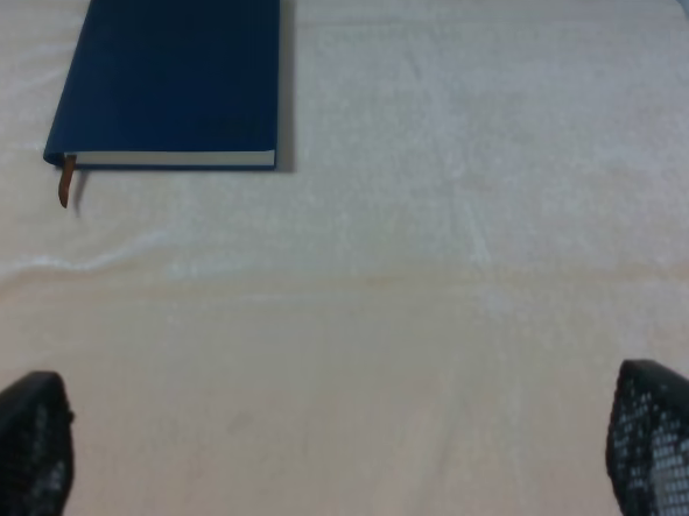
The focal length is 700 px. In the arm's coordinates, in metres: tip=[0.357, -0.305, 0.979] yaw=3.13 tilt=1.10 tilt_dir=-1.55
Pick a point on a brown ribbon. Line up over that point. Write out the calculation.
Brown ribbon: at (65, 182)
Where the gripper would land: below the picture
Offset right in the picture ≈ -0.180 m
Offset up in the picture ≈ 0.282 m
Picture right, in the arm's axes = (cos(yaw), sin(yaw)) = (cos(3.13), sin(3.13)) = (-1.000, 0.012)
Picture up, in the arm's axes = (-sin(yaw), cos(yaw)) = (-0.012, -1.000)
Move = offset right * picture right + offset up * picture up = -0.180 * (-1.000, 0.012) + 0.282 * (-0.012, -1.000) = (0.177, -0.284) m
Target = tip + move = (0.357, -0.305) + (0.177, -0.284) = (0.534, -0.589) m
Length of the move = sqrt(0.177^2 + (-0.284)^2) = 0.335 m
Lined up to begin with (within 0.02 m)? 0.335 >= 0.02, so no
